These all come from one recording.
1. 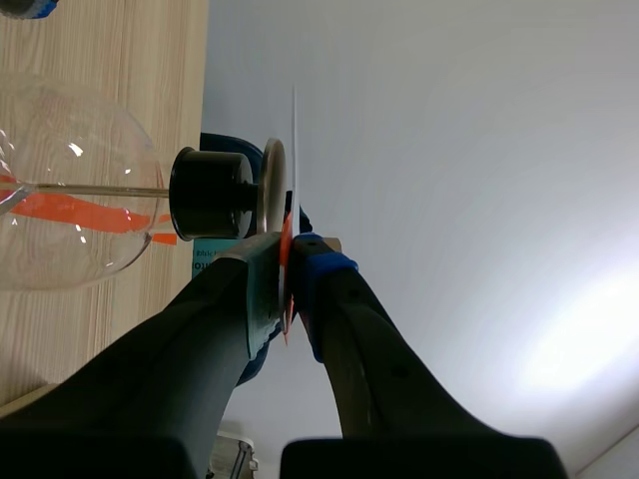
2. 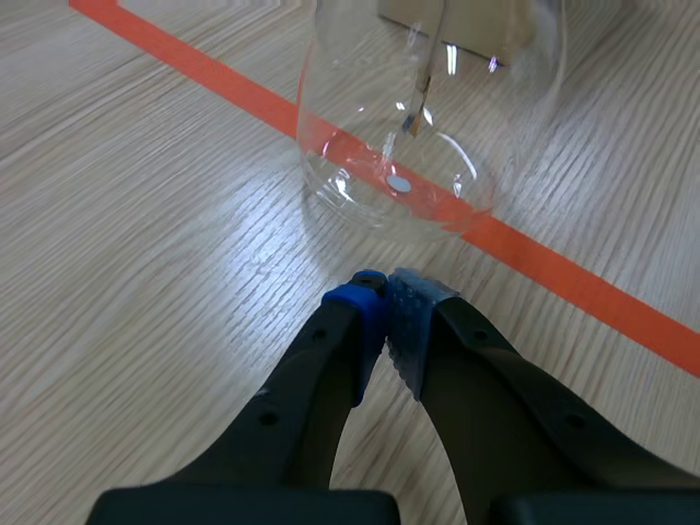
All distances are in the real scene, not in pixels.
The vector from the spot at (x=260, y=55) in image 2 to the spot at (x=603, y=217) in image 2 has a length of 20.0 cm.
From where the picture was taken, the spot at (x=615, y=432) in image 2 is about 6.5 cm away.
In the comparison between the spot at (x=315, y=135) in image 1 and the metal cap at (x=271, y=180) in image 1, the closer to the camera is the metal cap at (x=271, y=180) in image 1.
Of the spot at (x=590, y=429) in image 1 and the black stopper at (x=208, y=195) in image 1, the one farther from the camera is the spot at (x=590, y=429) in image 1.
